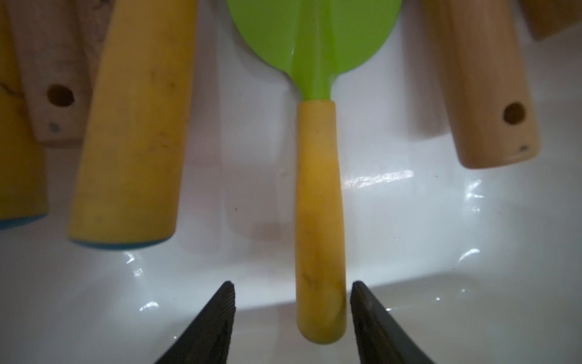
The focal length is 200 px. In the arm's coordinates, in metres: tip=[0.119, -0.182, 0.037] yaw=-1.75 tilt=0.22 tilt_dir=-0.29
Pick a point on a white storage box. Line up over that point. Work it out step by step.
White storage box: at (440, 227)
Spot straight below the gripper: (291, 294)
Gap right in the image ≈ 0.084 m
Gap up in the image ≈ 0.019 m
Image right, in the arm's axes = (cos(yaw), sin(yaw)) = (cos(-1.75), sin(-1.75)) = (-0.178, -0.984)
Image up, in the arm's axes = (-sin(yaw), cos(yaw)) = (0.984, -0.178)
Move = gap right * image right + gap up * image up = 0.084 * (-0.178, -0.984) + 0.019 * (0.984, -0.178) = (0.004, -0.086) m
New position = tip + move = (0.119, -0.182) + (0.004, -0.086) = (0.123, -0.268) m
Distance to move = sqrt(0.004^2 + (-0.086)^2) = 0.086 m
Already lined up (within 0.02 m)? 0.086 >= 0.02, so no
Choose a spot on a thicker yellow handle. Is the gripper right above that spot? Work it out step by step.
Thicker yellow handle: at (132, 142)
Spot straight below the gripper: (291, 294)
Gap right in the image ≈ -0.045 m
Gap up in the image ≈ 0.068 m
Image right, in the arm's axes = (cos(yaw), sin(yaw)) = (cos(-1.75), sin(-1.75)) = (-0.178, -0.984)
Image up, in the arm's axes = (-sin(yaw), cos(yaw)) = (0.984, -0.178)
Move = gap right * image right + gap up * image up = -0.045 * (-0.178, -0.984) + 0.068 * (0.984, -0.178) = (0.075, 0.032) m
New position = tip + move = (0.119, -0.182) + (0.075, 0.032) = (0.194, -0.150) m
Distance to move = sqrt(0.075^2 + 0.032^2) = 0.082 m
Lined up (within 0.02 m)? 0.082 >= 0.02, so no
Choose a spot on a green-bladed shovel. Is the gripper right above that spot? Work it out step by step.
Green-bladed shovel: at (319, 204)
Spot straight below the gripper: (291, 294)
Gap right in the image ≈ 0.012 m
Gap up in the image ≈ 0.043 m
Image right, in the arm's axes = (cos(yaw), sin(yaw)) = (cos(-1.75), sin(-1.75)) = (-0.178, -0.984)
Image up, in the arm's axes = (-sin(yaw), cos(yaw)) = (0.984, -0.178)
Move = gap right * image right + gap up * image up = 0.012 * (-0.178, -0.984) + 0.043 * (0.984, -0.178) = (0.040, -0.019) m
New position = tip + move = (0.119, -0.182) + (0.040, -0.019) = (0.159, -0.201) m
Distance to move = sqrt(0.040^2 + (-0.019)^2) = 0.044 m
Lined up (within 0.02 m)? 0.044 >= 0.02, so no
